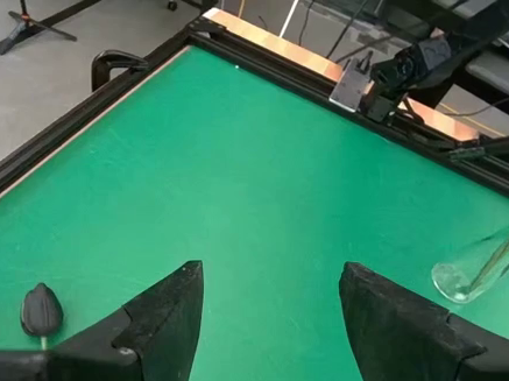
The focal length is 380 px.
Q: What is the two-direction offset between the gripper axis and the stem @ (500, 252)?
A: 0.293 m to the right and 0.131 m down.
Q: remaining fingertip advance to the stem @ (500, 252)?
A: 0.288 m forward.
